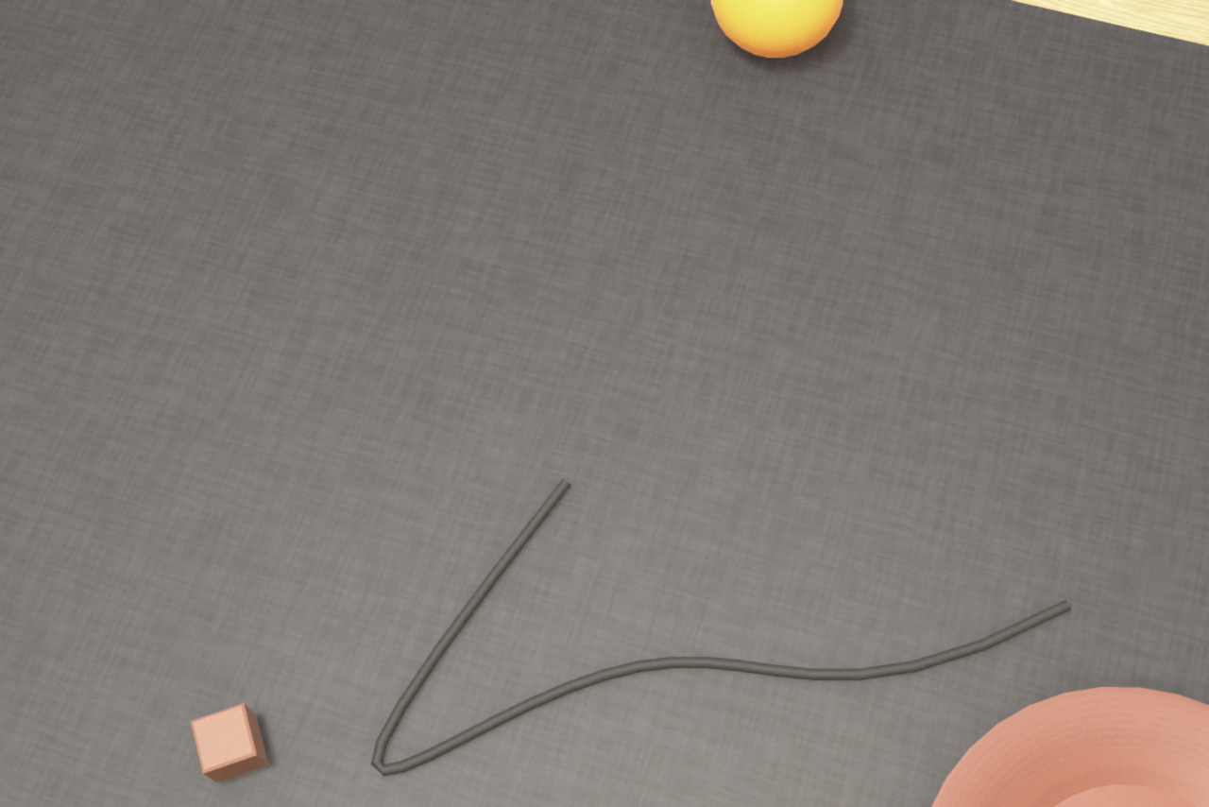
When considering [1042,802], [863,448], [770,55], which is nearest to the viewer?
[1042,802]

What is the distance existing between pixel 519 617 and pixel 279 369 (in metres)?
0.20

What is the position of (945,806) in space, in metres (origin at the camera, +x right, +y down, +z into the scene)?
(0.168, 0.198, 0.776)

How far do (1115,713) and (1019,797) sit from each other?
0.07 metres

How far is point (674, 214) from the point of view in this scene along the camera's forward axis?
3.055 ft

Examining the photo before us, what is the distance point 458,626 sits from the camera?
83.1 centimetres

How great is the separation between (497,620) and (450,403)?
13.0cm

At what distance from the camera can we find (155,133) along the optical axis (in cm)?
96.8

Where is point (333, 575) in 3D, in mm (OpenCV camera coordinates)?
(-146, 92, 851)

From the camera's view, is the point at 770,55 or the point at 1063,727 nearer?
the point at 1063,727

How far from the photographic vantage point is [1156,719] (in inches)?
31.10

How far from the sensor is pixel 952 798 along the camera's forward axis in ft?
2.55

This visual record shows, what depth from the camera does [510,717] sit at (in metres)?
0.81

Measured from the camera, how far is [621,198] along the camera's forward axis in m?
0.94

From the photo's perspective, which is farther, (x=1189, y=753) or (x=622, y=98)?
(x=622, y=98)

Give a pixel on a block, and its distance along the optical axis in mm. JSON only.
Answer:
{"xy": [229, 743], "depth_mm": 789}

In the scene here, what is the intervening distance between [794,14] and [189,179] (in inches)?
14.73

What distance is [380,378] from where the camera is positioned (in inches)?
35.28
